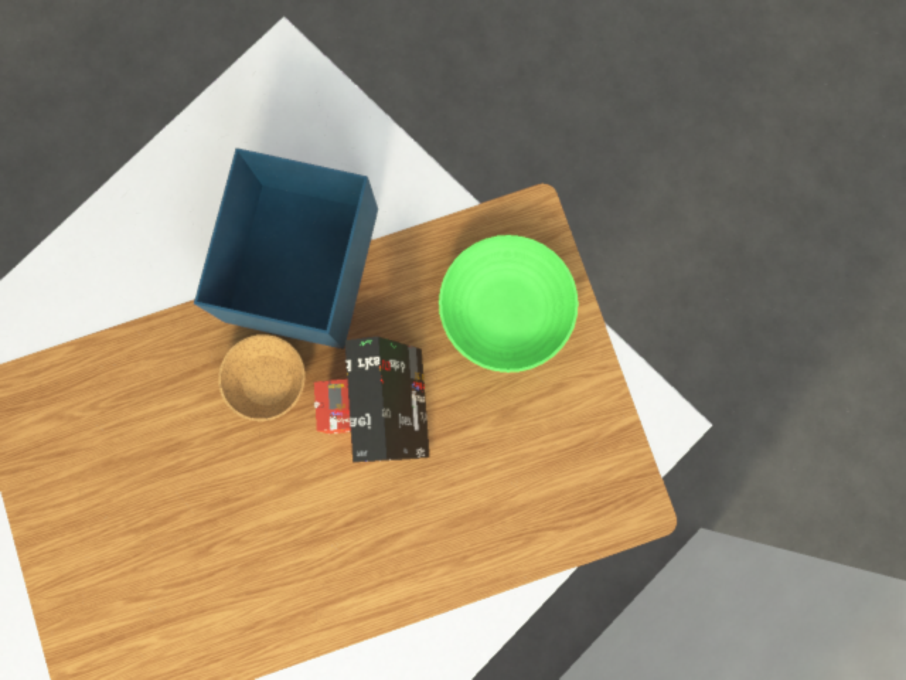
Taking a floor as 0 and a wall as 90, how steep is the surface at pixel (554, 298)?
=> 39 degrees
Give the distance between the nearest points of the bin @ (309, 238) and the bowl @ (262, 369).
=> 0.6 cm
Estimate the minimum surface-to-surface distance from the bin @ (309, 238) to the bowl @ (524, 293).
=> 9.1 cm
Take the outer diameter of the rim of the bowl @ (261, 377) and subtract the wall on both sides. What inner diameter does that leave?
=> 8.7 cm
